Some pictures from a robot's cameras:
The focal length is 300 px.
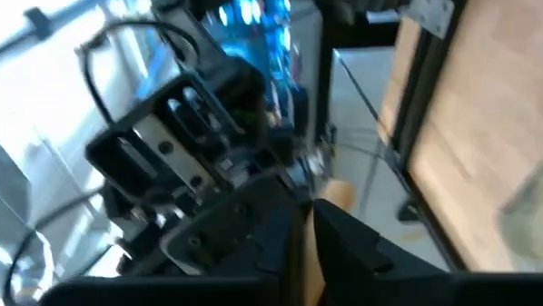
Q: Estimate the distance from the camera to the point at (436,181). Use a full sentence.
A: The range from the camera to the point at (436,181) is 52.5cm.
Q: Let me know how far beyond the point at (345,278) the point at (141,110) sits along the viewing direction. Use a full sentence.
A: From the viewpoint, the point at (141,110) is farther than the point at (345,278) by approximately 4.3cm.
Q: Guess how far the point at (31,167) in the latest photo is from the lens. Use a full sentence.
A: Measured from the camera, the point at (31,167) in the latest photo is 222.1cm away.
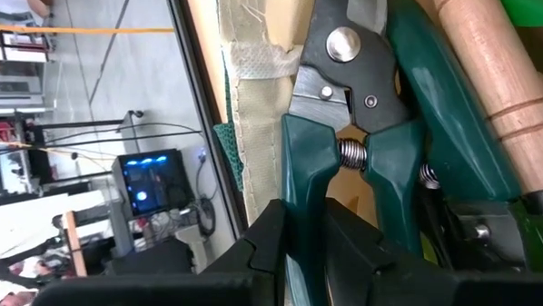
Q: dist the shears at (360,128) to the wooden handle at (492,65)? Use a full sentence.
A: Measured point to point, the shears at (360,128) and the wooden handle at (492,65) are 4.0cm apart.
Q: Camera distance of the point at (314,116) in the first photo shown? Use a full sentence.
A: Looking through the camera, the point at (314,116) in the first photo shown is about 98.4cm away.
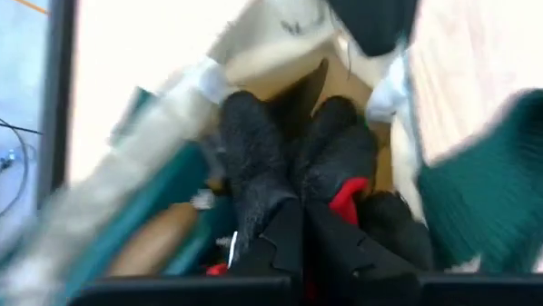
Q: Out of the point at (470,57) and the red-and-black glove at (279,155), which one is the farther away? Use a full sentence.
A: Of the pair the point at (470,57) and the red-and-black glove at (279,155), the one farther out is the point at (470,57).
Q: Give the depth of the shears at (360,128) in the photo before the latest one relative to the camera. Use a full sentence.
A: Relative to the camera, the shears at (360,128) in the photo before the latest one sits at a depth of 10.2cm.
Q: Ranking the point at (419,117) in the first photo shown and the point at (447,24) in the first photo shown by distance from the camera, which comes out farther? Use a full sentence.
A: Of the point at (419,117) in the first photo shown and the point at (447,24) in the first photo shown, the one with the larger depth is the point at (419,117) in the first photo shown.
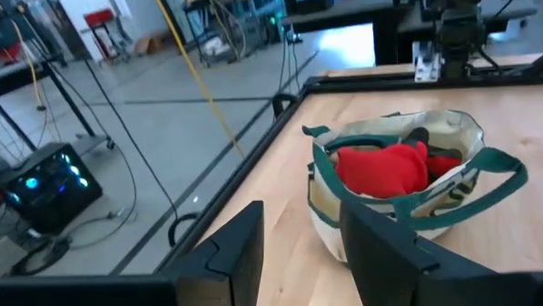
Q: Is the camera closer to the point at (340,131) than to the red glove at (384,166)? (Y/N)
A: N.
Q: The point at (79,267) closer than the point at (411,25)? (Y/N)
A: N.
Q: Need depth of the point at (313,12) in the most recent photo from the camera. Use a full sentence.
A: The picture puts the point at (313,12) in the most recent photo at a depth of 112.6cm.
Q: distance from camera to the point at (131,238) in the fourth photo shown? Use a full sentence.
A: The point at (131,238) in the fourth photo shown sits 182.0cm from the camera.
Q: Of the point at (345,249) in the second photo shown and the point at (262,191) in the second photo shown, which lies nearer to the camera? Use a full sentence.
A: When the point at (345,249) in the second photo shown and the point at (262,191) in the second photo shown are compared by distance to the camera, the closer is the point at (345,249) in the second photo shown.
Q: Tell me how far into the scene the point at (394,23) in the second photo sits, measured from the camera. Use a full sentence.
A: The picture puts the point at (394,23) in the second photo at a depth of 9.8cm.
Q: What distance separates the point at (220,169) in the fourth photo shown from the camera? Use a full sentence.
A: The z-distance from the camera to the point at (220,169) in the fourth photo shown is 225.0cm.
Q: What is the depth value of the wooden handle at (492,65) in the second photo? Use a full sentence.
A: The wooden handle at (492,65) in the second photo has a depth from the camera of 8.2cm.
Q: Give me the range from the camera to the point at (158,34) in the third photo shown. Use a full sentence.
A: Looking through the camera, the point at (158,34) in the third photo shown is about 28.2cm away.
